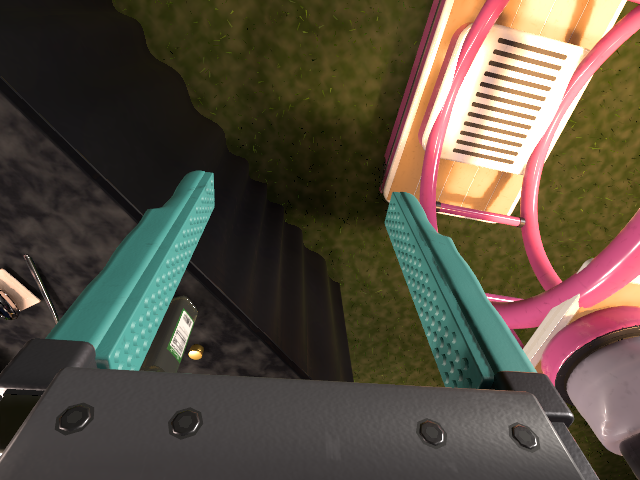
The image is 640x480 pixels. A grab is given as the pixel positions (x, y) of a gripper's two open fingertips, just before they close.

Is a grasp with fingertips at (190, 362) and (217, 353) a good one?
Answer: No

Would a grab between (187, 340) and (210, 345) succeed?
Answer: No

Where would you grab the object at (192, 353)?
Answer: [[185, 347], [208, 352]]

